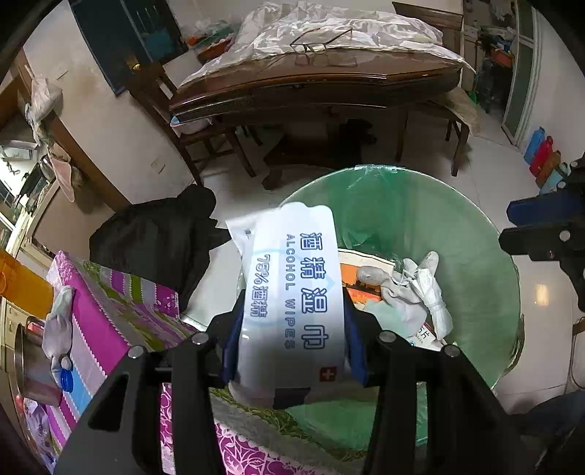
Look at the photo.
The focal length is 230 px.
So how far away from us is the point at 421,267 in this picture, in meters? 0.255 meters
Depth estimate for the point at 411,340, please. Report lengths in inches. 8.8 inches
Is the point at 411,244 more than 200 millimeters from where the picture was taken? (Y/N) Y
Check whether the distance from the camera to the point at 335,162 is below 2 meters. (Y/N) Y
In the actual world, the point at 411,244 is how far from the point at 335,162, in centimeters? 82.7 centimeters
